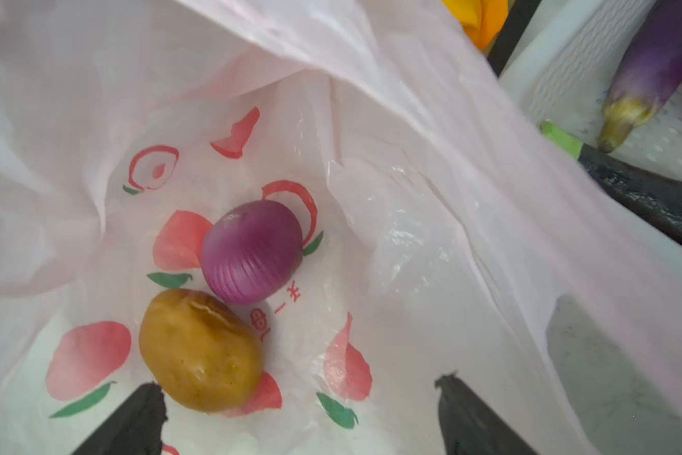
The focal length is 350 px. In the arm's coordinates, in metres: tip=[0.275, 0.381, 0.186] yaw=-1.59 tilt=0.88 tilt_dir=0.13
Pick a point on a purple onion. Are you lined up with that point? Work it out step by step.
Purple onion: at (252, 257)
Spot straight below the gripper: (333, 371)
Offset right in the picture ≈ -0.046 m
Offset up in the picture ≈ 0.065 m
Picture right, in the arm's axes = (cos(yaw), sin(yaw)) = (cos(-1.59), sin(-1.59)) = (-0.019, -1.000)
Picture up, in the arm's axes = (-sin(yaw), cos(yaw)) = (1.000, -0.019)
Move = offset right * picture right + offset up * picture up = -0.046 * (-0.019, -1.000) + 0.065 * (1.000, -0.019) = (0.066, 0.045) m
New position = tip + move = (0.275, 0.381) + (0.066, 0.045) = (0.341, 0.426) m
Length of the move = sqrt(0.066^2 + 0.045^2) = 0.080 m
Lined up (within 0.02 m)? 0.080 >= 0.02, so no
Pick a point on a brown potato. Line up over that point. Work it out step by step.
Brown potato: at (200, 350)
Spot straight below the gripper: (333, 371)
Offset right in the picture ≈ -0.080 m
Offset up in the picture ≈ 0.012 m
Picture right, in the arm's axes = (cos(yaw), sin(yaw)) = (cos(-1.59), sin(-1.59)) = (-0.019, -1.000)
Picture up, in the arm's axes = (-sin(yaw), cos(yaw)) = (1.000, -0.019)
Move = offset right * picture right + offset up * picture up = -0.080 * (-0.019, -1.000) + 0.012 * (1.000, -0.019) = (0.014, 0.080) m
New position = tip + move = (0.275, 0.381) + (0.014, 0.080) = (0.289, 0.461) m
Length of the move = sqrt(0.014^2 + 0.080^2) = 0.081 m
Already lined up (within 0.02 m)? 0.081 >= 0.02, so no
